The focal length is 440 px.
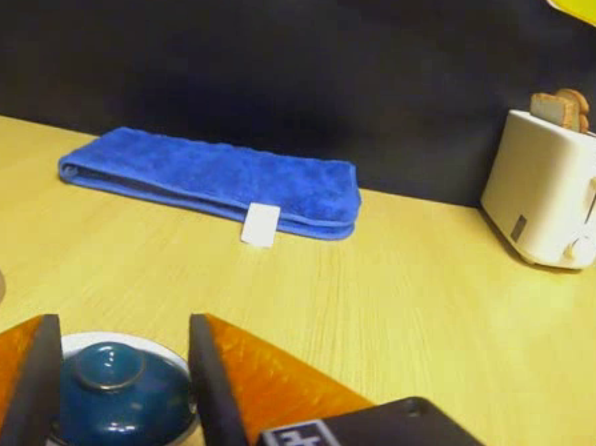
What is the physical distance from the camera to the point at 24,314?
239 mm

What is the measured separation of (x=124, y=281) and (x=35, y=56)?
0.463 metres

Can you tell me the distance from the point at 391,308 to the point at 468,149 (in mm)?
343

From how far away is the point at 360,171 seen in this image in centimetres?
62.9

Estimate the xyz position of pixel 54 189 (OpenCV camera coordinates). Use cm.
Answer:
(-27.3, -3.7, 42.8)

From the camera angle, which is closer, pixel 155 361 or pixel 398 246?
pixel 155 361

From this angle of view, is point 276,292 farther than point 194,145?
No

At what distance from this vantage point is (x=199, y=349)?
13.4cm

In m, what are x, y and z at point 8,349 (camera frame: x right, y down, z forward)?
(-0.082, 0.050, 0.106)

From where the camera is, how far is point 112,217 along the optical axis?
409 mm

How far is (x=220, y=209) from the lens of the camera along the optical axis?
47.3 centimetres

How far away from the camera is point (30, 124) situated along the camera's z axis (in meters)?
0.595

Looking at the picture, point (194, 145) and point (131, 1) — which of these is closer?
point (131, 1)

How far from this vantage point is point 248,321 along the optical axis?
0.316 meters

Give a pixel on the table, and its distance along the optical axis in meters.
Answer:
(419, 328), 0.347 meters

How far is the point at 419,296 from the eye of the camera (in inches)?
15.51

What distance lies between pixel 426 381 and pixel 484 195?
432 mm

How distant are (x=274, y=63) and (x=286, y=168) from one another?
159mm
